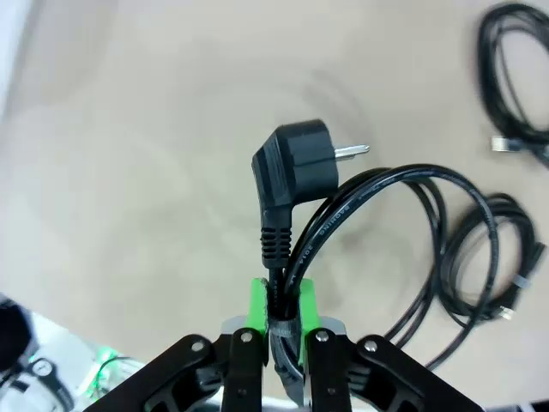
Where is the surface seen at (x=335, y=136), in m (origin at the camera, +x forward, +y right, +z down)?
(0.245, 0.049, -0.061)

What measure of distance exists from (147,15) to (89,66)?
0.249 ft

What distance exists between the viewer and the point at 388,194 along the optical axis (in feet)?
0.834

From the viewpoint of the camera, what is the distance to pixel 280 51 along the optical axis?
0.228m

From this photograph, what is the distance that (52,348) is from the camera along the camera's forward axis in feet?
1.530

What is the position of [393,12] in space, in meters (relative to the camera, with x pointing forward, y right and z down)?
(0.208, 0.099, -0.166)

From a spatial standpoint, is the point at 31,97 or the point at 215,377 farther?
the point at 31,97

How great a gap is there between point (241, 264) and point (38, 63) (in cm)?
31.6

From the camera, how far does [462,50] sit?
210 mm

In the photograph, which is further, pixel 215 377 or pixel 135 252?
pixel 135 252

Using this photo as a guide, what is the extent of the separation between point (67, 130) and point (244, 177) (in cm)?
19.5

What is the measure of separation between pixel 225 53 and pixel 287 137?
0.166 m

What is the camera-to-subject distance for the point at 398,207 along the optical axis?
25.7 cm

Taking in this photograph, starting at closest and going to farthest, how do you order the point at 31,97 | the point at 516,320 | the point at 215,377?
1. the point at 215,377
2. the point at 31,97
3. the point at 516,320

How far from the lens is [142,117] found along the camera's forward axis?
0.252 meters

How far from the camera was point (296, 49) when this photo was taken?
0.743ft

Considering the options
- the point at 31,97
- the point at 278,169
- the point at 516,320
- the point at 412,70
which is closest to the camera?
the point at 278,169

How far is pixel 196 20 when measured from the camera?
0.224 meters

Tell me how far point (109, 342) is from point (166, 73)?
0.333m

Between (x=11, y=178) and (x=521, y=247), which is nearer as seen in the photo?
(x=521, y=247)

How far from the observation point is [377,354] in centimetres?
9.2

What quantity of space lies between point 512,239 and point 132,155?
388 mm

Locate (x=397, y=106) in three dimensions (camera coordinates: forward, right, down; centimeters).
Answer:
(23.2, 10.1, -8.6)
